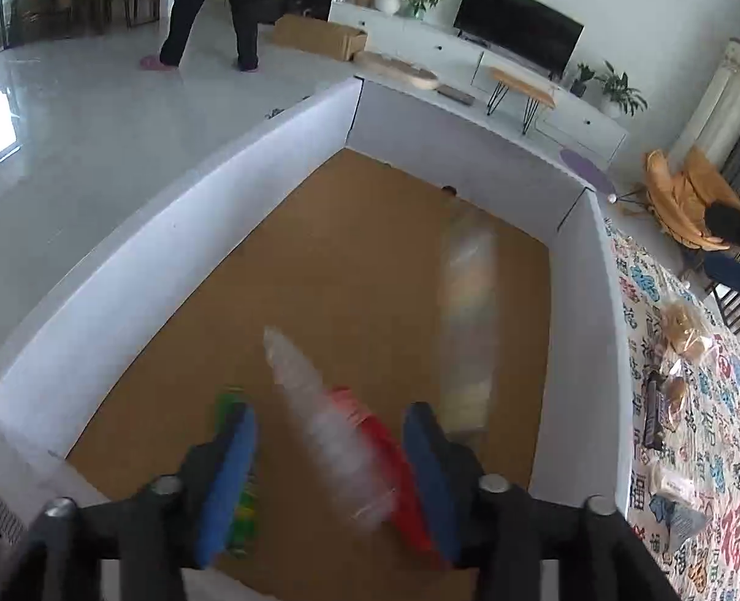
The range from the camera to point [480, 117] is 219.0 cm.
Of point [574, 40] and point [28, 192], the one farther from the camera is point [574, 40].
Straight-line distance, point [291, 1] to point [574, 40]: 216.0 cm.
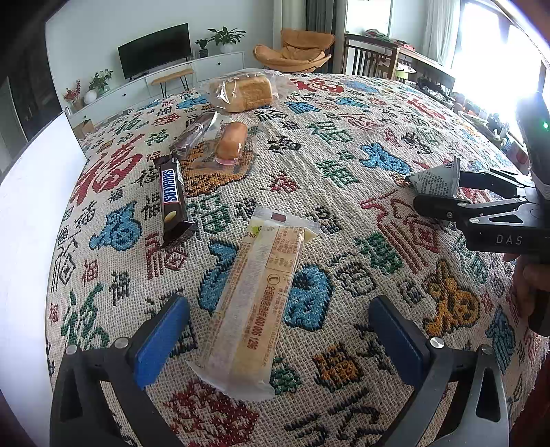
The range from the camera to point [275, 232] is 11.8 cm.
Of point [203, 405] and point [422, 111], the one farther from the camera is point [422, 111].
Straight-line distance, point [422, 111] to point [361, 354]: 49.3 cm.
